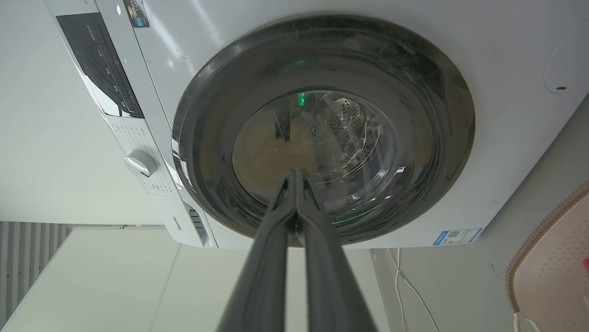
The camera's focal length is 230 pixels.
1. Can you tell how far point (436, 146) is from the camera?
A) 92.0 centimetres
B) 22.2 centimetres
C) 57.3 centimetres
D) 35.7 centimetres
D
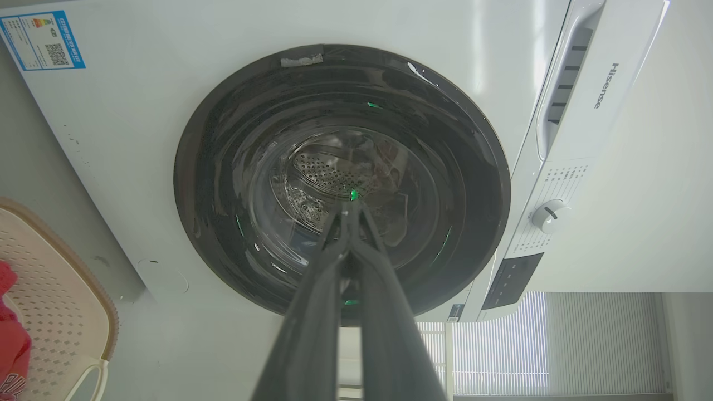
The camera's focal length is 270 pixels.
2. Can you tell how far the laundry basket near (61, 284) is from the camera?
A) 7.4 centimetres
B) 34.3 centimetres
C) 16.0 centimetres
B
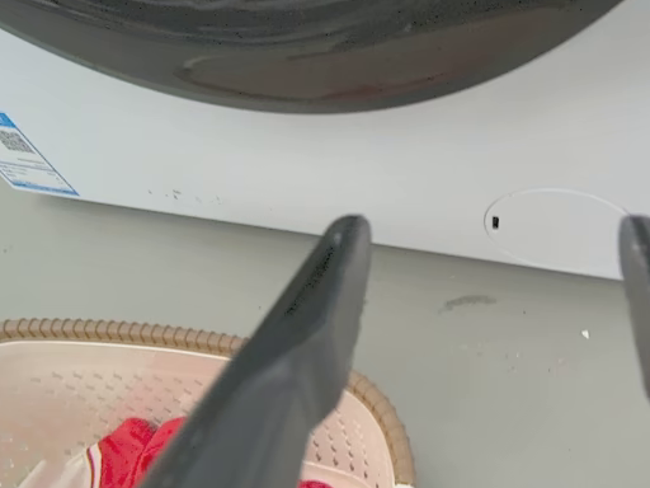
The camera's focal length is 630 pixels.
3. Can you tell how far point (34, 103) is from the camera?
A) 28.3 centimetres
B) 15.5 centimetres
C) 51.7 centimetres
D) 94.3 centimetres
C
